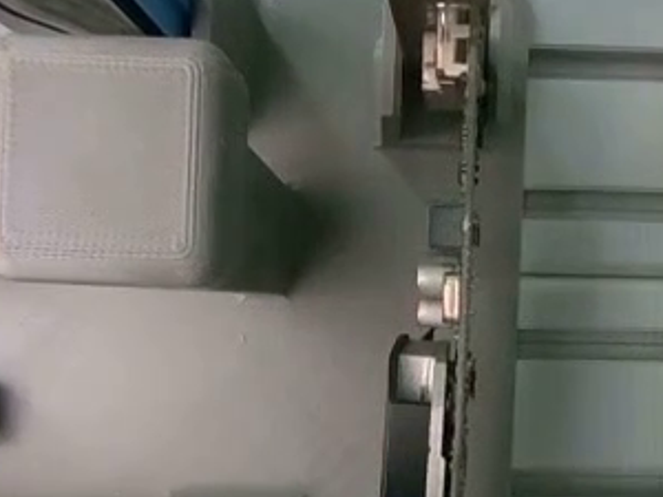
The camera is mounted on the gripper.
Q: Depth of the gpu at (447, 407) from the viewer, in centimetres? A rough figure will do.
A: About 16 cm.
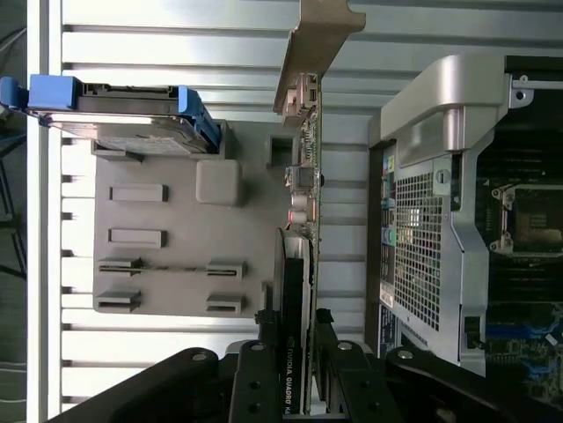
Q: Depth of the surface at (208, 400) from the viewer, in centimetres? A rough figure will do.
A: About 10 cm.
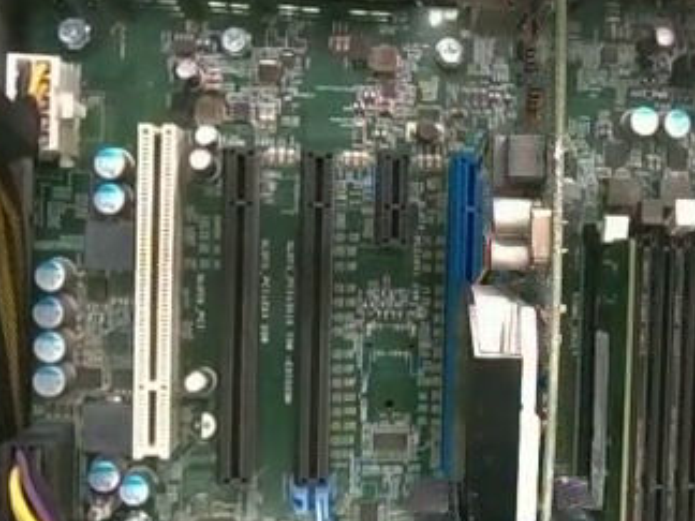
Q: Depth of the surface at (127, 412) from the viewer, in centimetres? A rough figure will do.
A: About 23 cm.
